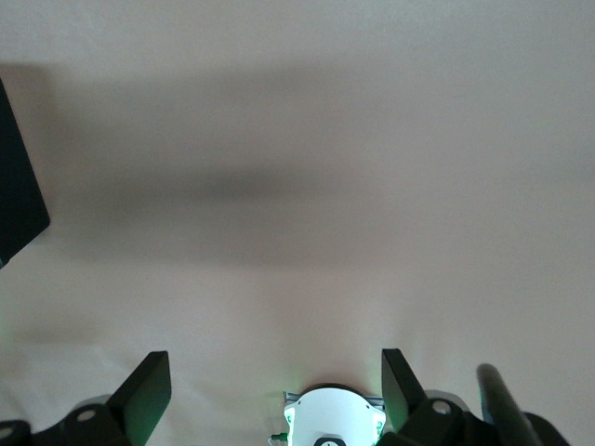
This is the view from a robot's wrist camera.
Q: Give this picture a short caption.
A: Black gripper parts against a pale, shadowed surface
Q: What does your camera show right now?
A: It shows a mostly bare, pale surface with black gripper parts and a glowing white rounded object along the bottom, and a dark angular shape at the left edge.
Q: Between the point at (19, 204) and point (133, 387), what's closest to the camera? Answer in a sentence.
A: Point (133, 387) is closest.
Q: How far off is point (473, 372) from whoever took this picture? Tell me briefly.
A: Estimated at 588 mm.
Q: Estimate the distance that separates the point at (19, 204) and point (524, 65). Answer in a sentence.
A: That's roughly 635 mm.
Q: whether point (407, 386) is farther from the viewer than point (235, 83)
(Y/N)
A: N
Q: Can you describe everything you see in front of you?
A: A plain, pale surface fills most of the view, with soft, blurry shadows across its upper left. Black gripper parts come in from the bottom left and bottom right, and a rounded white object with a greenish glow sits between them at the bottom edge. A dark, angular object juts in from the left edge.
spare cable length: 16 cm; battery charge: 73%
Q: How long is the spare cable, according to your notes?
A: 16 cm
